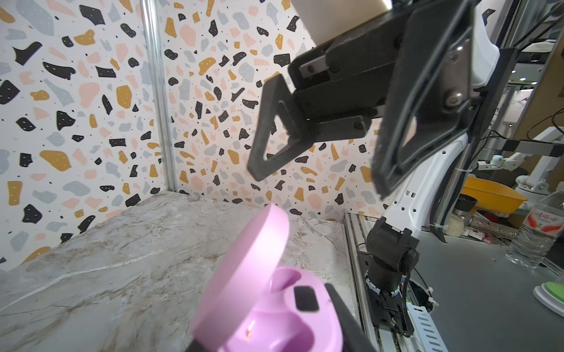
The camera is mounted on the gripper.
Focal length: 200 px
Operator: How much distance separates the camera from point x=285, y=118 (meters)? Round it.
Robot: ~0.17 meters
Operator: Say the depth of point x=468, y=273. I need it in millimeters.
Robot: ~518 millimeters
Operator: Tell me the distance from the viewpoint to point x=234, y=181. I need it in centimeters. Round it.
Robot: ~80 centimeters
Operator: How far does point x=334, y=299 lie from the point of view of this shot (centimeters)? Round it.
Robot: ~7 centimeters
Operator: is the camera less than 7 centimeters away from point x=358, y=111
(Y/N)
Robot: N
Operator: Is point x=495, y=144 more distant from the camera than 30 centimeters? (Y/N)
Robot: Y
